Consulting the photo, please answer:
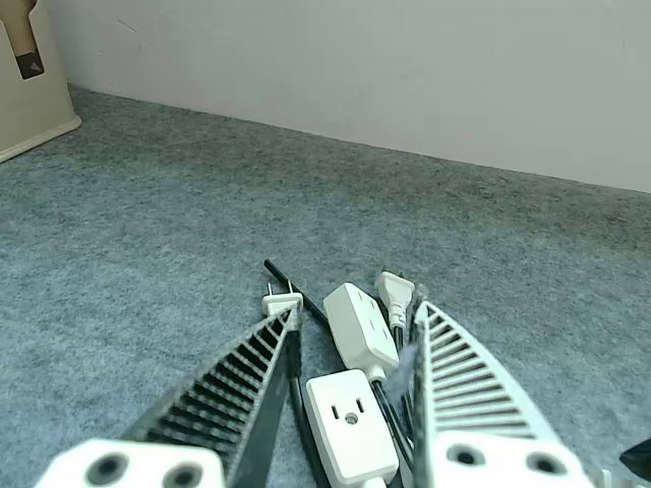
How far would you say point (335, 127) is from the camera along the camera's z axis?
1.488 feet

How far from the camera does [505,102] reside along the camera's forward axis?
0.400 meters

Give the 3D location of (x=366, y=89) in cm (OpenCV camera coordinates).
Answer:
(3.8, -14.4, 42.4)

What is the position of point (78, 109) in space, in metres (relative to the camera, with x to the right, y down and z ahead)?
(-0.233, -0.130, 0.437)

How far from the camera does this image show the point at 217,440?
8.4 cm

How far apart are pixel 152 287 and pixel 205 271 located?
32 mm

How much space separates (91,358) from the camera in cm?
22.7

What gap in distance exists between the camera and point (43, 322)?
0.791ft

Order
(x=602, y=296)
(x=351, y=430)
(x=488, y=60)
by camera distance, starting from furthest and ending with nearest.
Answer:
(x=488, y=60)
(x=602, y=296)
(x=351, y=430)

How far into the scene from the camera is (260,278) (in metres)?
0.281

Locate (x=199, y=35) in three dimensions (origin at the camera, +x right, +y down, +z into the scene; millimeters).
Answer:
(-117, -197, 430)

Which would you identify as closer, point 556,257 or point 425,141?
point 556,257

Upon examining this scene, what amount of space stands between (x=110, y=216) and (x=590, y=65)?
0.382m

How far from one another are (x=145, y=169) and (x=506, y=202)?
0.291m

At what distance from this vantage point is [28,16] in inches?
13.64

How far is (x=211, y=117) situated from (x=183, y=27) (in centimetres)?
8.3

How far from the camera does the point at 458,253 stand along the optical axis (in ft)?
1.051

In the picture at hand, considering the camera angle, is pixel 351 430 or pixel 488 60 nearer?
pixel 351 430

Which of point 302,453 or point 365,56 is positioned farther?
point 365,56

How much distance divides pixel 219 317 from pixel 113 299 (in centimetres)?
6.1

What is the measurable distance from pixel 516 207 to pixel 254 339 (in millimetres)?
314

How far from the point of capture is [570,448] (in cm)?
21.2

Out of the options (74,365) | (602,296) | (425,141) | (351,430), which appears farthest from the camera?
(425,141)
